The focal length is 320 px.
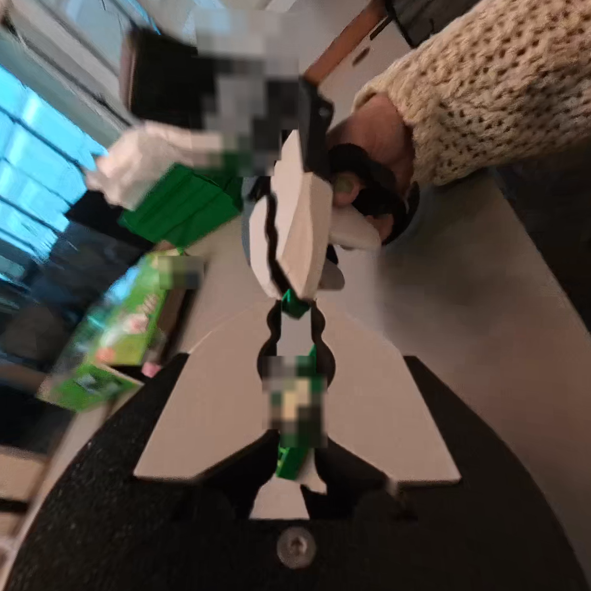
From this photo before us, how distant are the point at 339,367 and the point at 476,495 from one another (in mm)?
42

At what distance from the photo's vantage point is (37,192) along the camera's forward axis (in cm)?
484.4

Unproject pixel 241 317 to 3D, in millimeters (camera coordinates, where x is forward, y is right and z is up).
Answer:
(112, -19, -9)

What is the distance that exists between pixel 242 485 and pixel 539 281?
18.3cm

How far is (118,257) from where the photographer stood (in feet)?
11.270

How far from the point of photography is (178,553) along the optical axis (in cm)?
4.5

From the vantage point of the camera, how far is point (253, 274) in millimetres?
417

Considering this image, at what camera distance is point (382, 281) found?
9.89 inches

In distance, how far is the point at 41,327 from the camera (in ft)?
9.414

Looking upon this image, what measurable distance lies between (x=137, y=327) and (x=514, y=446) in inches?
17.80

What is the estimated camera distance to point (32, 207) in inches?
197.13

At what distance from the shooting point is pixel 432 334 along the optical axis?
0.196 m

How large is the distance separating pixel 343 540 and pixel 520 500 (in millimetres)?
36

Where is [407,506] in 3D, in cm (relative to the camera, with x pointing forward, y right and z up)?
(5.7, 2.1, -4.0)

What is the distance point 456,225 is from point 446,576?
229 mm

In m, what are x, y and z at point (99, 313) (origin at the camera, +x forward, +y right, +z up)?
(0.600, -0.368, -0.039)

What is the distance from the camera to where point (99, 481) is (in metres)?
0.058
